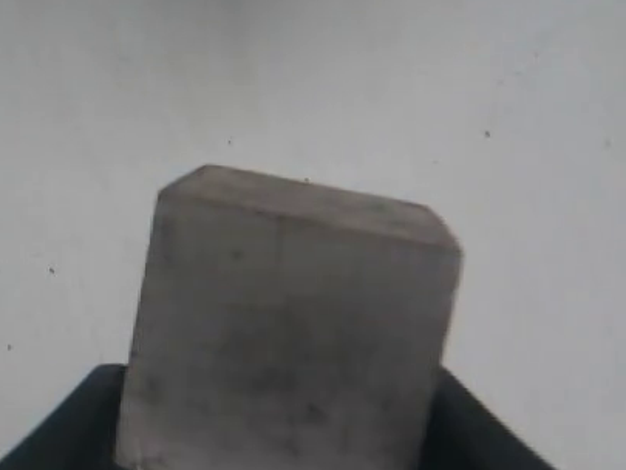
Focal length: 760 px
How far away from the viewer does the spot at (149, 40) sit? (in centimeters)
~19.2 cm.
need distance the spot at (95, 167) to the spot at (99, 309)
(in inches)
~1.4 in.
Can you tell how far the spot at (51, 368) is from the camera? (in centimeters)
~18.9 cm.
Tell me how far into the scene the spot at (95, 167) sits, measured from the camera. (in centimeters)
~19.1 cm.
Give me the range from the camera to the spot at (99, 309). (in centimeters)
~19.1 cm.
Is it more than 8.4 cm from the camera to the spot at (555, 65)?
Yep.
